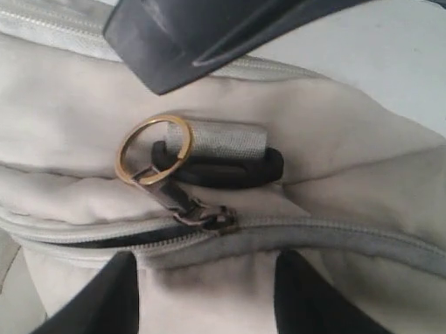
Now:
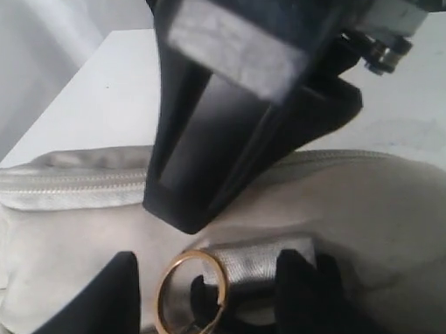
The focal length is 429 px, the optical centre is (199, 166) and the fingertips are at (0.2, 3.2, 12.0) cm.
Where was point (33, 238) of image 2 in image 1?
[8, 63]
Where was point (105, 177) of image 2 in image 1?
[92, 25]
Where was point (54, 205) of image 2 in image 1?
[36, 37]
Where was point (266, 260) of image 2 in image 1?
[225, 139]
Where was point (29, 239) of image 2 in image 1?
[3, 63]
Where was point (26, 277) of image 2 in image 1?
out of view
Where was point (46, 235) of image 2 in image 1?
[22, 64]
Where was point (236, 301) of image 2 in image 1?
[192, 161]
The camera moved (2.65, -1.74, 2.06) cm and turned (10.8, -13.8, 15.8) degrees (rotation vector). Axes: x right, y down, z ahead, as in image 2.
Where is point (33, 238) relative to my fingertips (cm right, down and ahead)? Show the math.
In image 1: (8, 63)
Lens distortion: small
With the camera's turn undone = (8, 63) rotated by (-10.8, 13.8, -15.8) degrees = (115, 187)
Disparity in x = 115 − 33 = 82 px
Pixels from centre = 115 − 199 = -84 px
Depth = (focal length × move right − pixels from centre × move ahead) / disparity = (429 × 2.65 − (-84) × 2.06) / 82 = (1136.85 − (-173.04)) / 82 = 1309.89 / 82 = 16.0 cm
Right of the camera = (x − centre x) × depth / focal length = (33 − 199) × 16.0 / 429 = -6.2 cm
Down from the camera = (y − centre y) × depth / focal length = (238 − 166) × 16.0 / 429 = 2.7 cm
Offset = (right, down, depth) − fingertips = (-6.2, 2.7, 16.0) − (0.2, 3.2, 12.0) = (-6.4, -0.5, 4.0) cm
Would the fingertips close on that exact spot? no
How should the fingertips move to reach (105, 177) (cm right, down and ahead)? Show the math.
In image 1: (92, 25)
Lens distortion: small
With the camera's turn undone = (92, 25) rotated by (-10.8, 13.8, -15.8) degrees = (178, 131)
Disparity in x = 178 − 105 = 73 px
Pixels from centre = 178 − 199 = -21 px
Depth = (focal length × move right − pixels from centre × move ahead) / disparity = (429 × 2.65 − (-21) × 2.06) / 73 = (1136.85 − (-43.26)) / 73 = 1180.11 / 73 = 16.2 cm
Right of the camera = (x − centre x) × depth / focal length = (105 − 199) × 16.2 / 429 = -3.5 cm
Down from the camera = (y − centre y) × depth / focal length = (177 − 166) × 16.2 / 429 = 0.4 cm
Offset = (right, down, depth) − fingertips = (-3.5, 0.4, 16.2) − (0.2, 3.2, 12.0) = (-3.7, -2.8, 4.2) cm
Would the fingertips close on that exact spot? no
